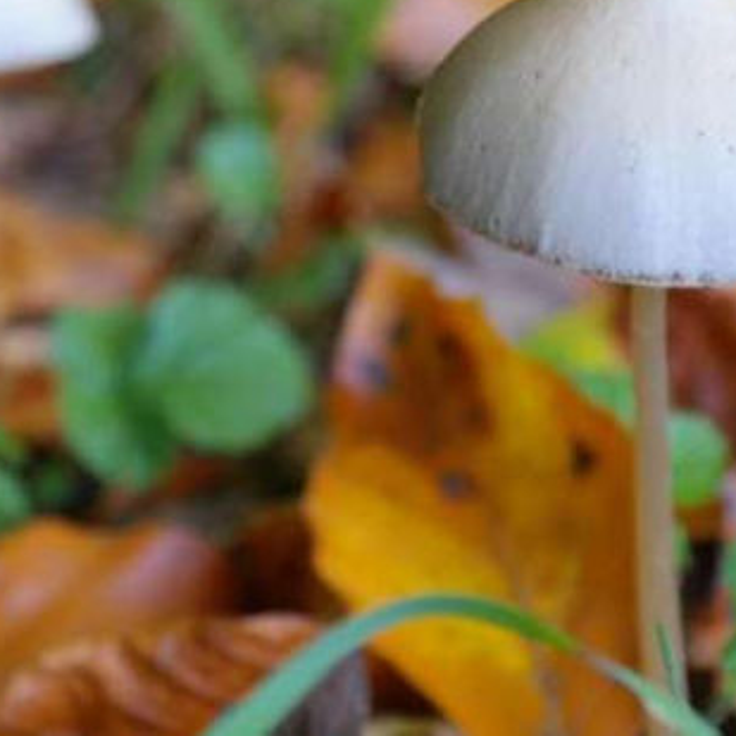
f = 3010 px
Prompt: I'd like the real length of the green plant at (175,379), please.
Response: 1.8 cm

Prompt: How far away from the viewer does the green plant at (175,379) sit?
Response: 22.0 cm

